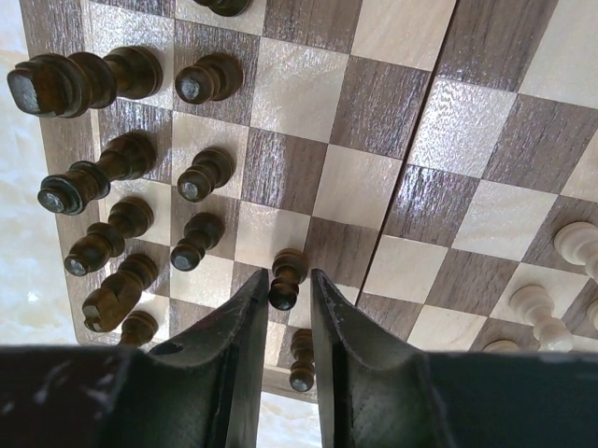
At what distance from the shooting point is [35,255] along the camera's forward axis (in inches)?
8.31

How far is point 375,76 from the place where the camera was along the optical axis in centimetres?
12.2

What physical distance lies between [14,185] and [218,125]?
13.1 cm

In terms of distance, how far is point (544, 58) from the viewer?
11.4 centimetres

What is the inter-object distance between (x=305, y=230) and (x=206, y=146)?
0.052m

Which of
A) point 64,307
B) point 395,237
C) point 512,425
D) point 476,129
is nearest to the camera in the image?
point 512,425

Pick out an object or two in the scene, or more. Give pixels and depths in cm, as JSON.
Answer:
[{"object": "board", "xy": [374, 103], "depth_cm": 12.6}, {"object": "dark pawn", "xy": [286, 269], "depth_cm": 15.1}]

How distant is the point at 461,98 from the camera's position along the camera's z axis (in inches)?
4.81

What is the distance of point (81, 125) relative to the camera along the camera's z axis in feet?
0.471

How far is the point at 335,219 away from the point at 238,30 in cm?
7.7

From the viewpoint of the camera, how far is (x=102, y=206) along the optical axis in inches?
6.33

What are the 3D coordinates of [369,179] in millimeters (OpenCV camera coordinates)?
(27, -18, 140)

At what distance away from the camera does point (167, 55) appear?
127 millimetres

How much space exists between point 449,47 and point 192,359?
0.117 metres

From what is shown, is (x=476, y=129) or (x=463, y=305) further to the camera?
(x=463, y=305)

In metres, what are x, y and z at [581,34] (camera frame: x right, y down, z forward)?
(0.086, -0.059, 0.110)

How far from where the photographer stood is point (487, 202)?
138 mm

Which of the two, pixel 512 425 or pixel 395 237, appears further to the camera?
pixel 395 237
